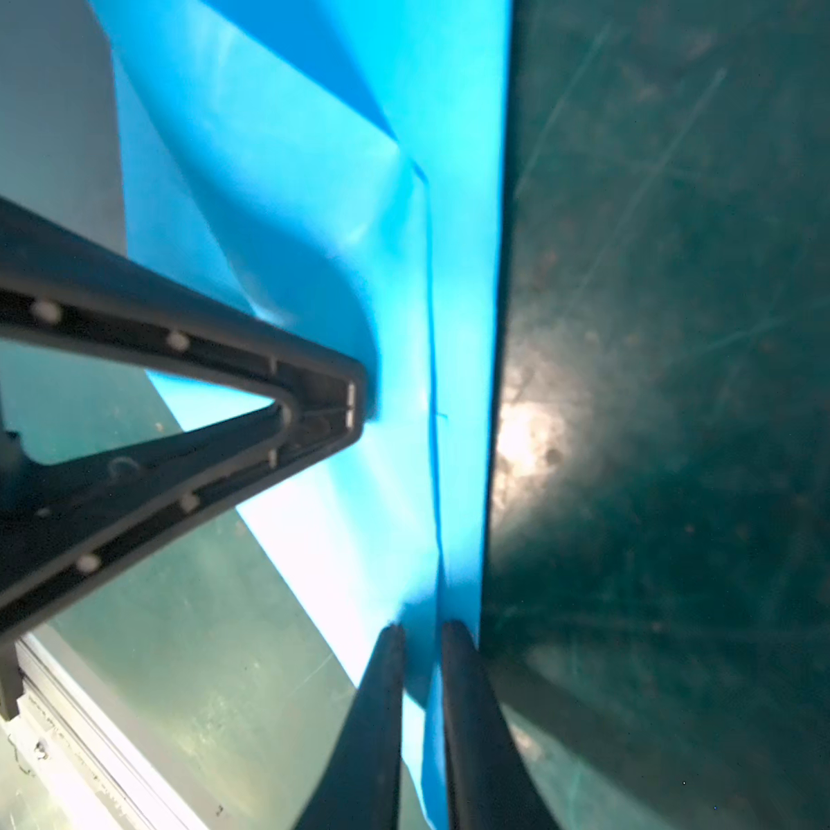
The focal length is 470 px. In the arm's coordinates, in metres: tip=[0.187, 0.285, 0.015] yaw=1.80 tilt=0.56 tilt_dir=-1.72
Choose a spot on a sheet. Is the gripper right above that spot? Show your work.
Sheet: at (298, 181)
Going straight down, the gripper lands at: (421, 641)
Error right in the picture ~ -0.024 m
Error up in the picture ~ 0.085 m
Picture right, in the arm's axes = (cos(yaw), sin(yaw)) = (cos(1.80), sin(1.80)) = (-0.227, 0.974)
Picture up, in the arm's axes = (-sin(yaw), cos(yaw)) = (-0.974, -0.227)
Move = error right * picture right + error up * picture up = -0.024 * (-0.227, 0.974) + 0.085 * (-0.974, -0.227) = (-0.077, -0.043) m
Goal = tip + move = (0.187, 0.285) + (-0.077, -0.043) = (0.110, 0.242) m
Distance to move = sqrt((-0.077)**2 + (-0.043)**2) = 0.088 m
Lined up (within 0.02 m)? 0.088 >= 0.02, so no
